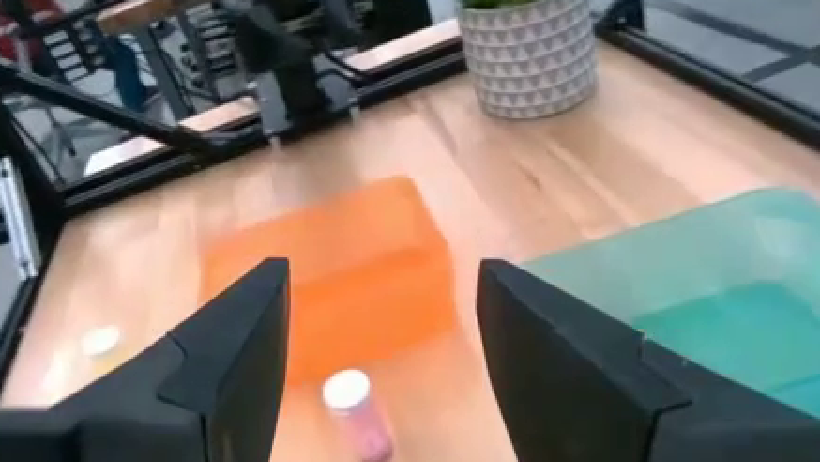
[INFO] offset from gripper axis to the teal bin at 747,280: Right by 0.266 meters; down by 0.142 meters.
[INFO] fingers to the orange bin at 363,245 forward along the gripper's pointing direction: 0.382 meters.
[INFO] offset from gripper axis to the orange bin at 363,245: Right by 0.017 meters; down by 0.176 meters.
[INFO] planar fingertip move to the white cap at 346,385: Left by 0.002 meters; down by 0.178 meters.
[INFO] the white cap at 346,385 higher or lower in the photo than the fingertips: Lower.
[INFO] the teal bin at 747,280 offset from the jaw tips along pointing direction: 0.258 meters.
